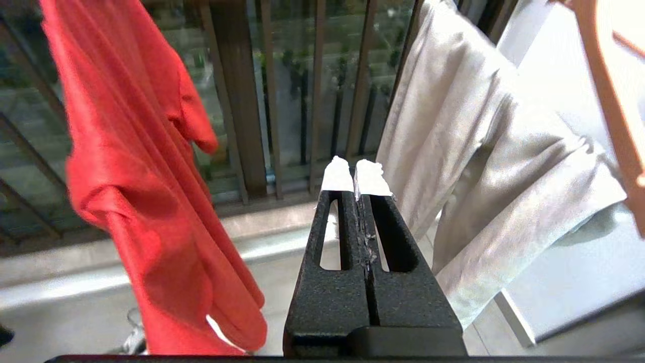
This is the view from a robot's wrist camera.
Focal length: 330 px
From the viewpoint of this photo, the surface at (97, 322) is 114 centimetres away.
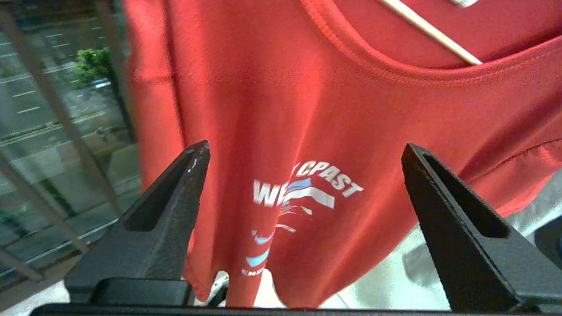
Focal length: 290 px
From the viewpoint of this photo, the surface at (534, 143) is 28 centimetres away.
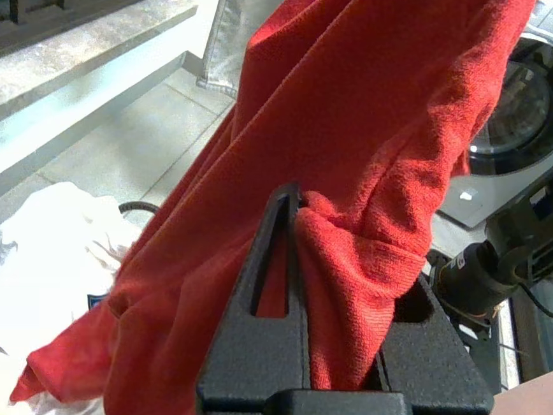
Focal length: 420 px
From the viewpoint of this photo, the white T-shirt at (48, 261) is 55 centimetres away.
